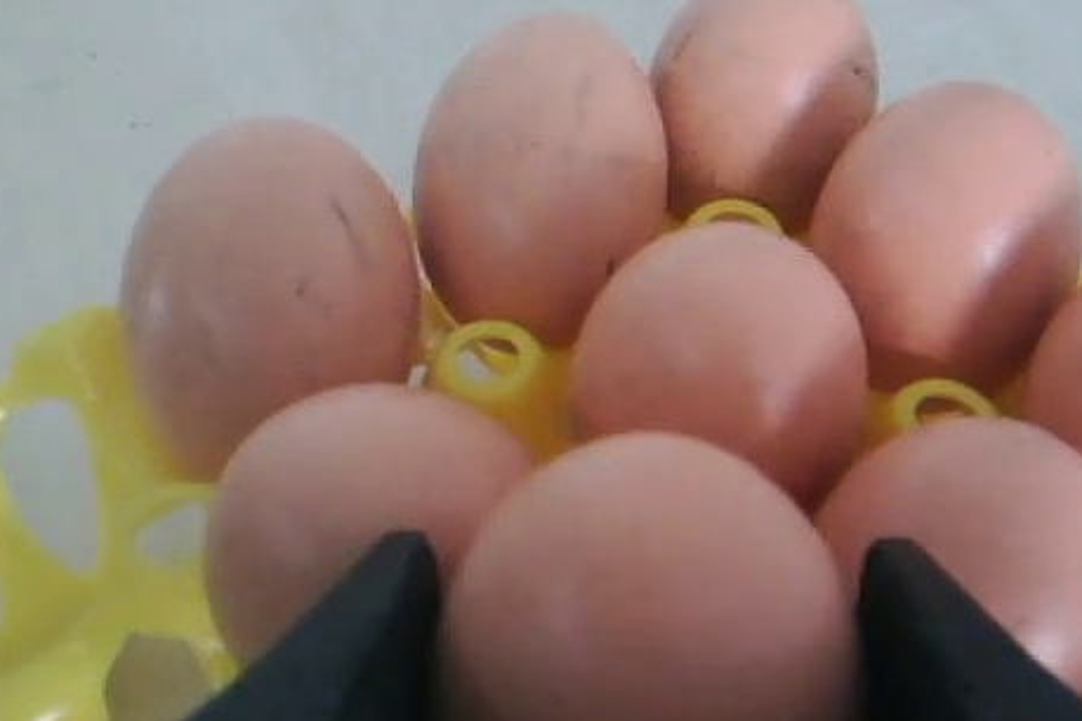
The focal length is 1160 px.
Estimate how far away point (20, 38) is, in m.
0.306
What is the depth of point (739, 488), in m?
0.106
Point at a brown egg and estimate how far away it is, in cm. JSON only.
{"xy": [644, 712], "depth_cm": 9.2}
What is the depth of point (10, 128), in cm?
28.3
